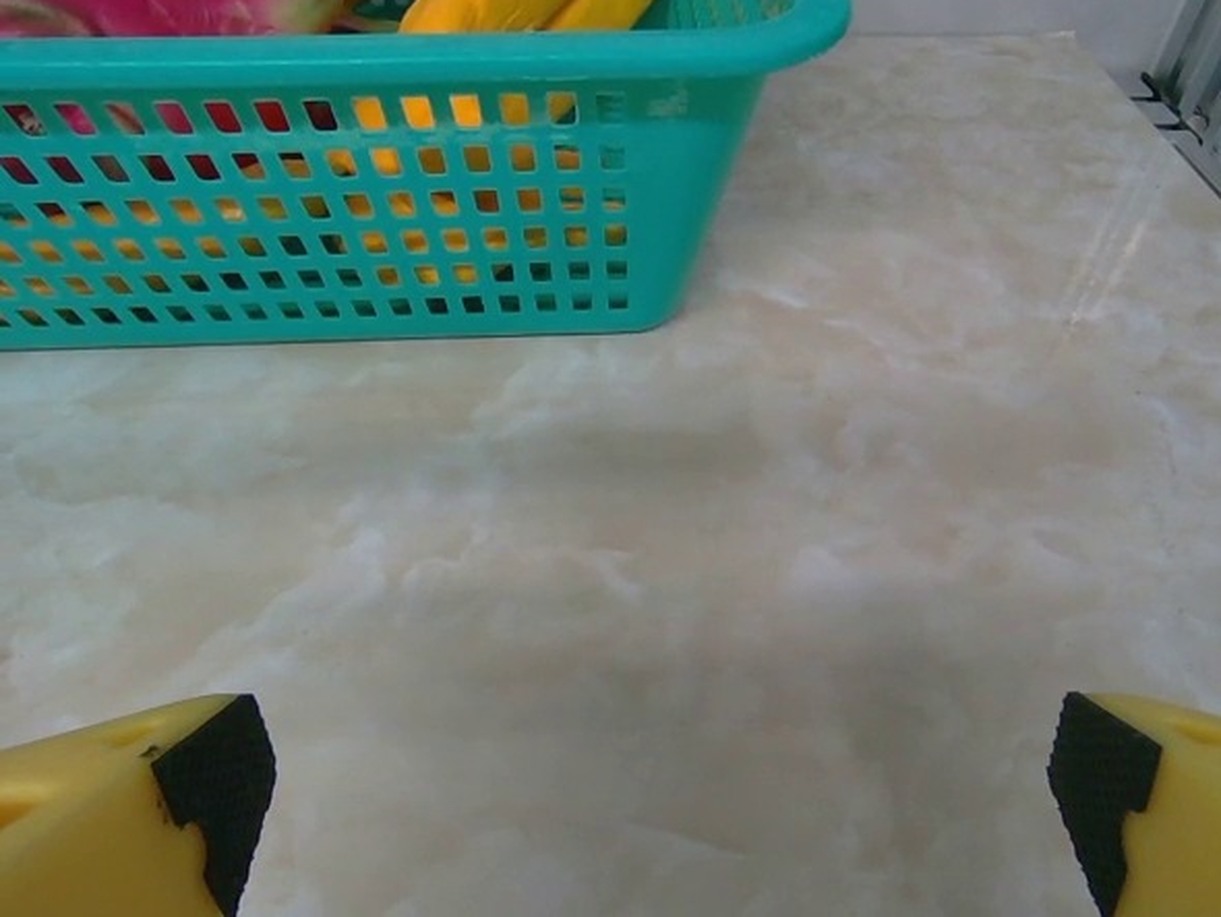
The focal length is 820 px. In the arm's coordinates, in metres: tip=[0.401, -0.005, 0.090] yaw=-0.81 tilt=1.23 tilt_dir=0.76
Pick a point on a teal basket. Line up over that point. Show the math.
Teal basket: at (311, 214)
Spot straight below the gripper: below the image
Gap right in the image ~ -0.089 m
Gap up in the image ~ 0.143 m
Image right, in the arm's axes = (cos(yaw), sin(yaw)) = (cos(-0.81), sin(-0.81)) = (0.689, -0.724)
Image up, in the arm's axes = (-sin(yaw), cos(yaw)) = (0.724, 0.689)
Move = gap right * image right + gap up * image up = -0.089 * (0.689, -0.724) + 0.143 * (0.724, 0.689) = (0.042, 0.163) m
Goal = tip + move = (0.401, -0.005) + (0.042, 0.163) = (0.443, 0.158) m
Length of the move = sqrt(0.042**2 + 0.163**2) = 0.168 m
Already lined up (within 0.02 m)? 0.168 >= 0.02, so no
